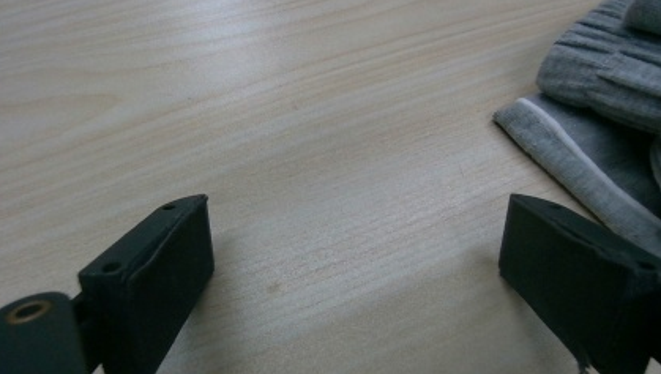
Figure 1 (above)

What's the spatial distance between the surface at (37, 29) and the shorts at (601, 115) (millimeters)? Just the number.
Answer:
224
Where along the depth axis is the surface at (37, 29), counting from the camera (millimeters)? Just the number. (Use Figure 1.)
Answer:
148
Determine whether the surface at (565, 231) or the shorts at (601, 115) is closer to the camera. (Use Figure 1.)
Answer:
surface at (565, 231)
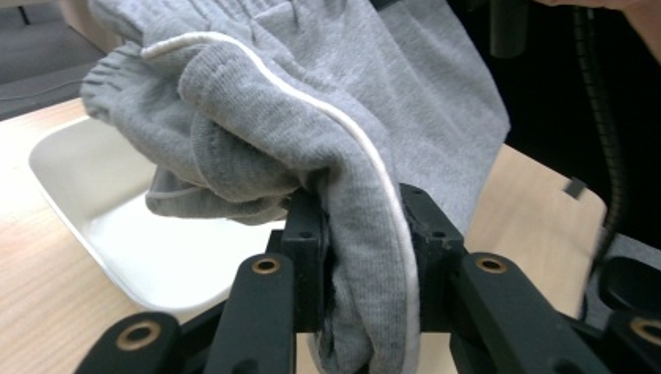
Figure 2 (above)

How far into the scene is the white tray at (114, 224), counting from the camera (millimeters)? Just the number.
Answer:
320
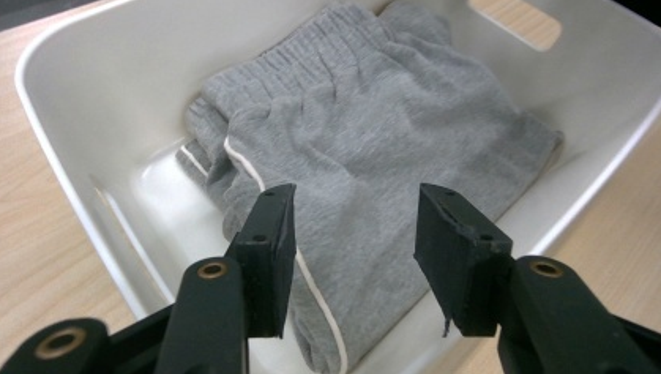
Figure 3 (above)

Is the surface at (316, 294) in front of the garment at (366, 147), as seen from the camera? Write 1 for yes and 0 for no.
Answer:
1
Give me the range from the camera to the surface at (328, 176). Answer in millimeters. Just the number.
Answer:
179
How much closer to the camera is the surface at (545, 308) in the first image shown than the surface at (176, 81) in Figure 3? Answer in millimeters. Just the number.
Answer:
135
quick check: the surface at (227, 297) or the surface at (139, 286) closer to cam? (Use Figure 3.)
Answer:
surface at (227, 297)
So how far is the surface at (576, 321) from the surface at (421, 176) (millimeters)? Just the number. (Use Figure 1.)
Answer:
61
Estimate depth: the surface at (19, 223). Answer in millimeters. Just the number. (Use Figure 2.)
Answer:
305
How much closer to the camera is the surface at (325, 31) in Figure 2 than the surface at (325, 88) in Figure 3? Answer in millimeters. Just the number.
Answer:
56
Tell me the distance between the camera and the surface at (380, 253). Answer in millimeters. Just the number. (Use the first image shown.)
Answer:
102
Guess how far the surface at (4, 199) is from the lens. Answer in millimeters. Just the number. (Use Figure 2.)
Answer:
318
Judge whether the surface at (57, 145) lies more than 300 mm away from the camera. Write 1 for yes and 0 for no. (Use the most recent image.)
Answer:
0
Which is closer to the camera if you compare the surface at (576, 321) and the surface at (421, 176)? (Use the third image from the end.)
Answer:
surface at (576, 321)
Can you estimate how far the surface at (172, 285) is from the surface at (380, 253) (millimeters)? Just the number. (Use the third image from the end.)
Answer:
58
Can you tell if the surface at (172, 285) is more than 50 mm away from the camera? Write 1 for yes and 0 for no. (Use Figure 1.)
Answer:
1
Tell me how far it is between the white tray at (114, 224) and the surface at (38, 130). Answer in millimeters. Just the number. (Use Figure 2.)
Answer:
176
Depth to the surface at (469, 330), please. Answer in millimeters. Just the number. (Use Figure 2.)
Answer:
69
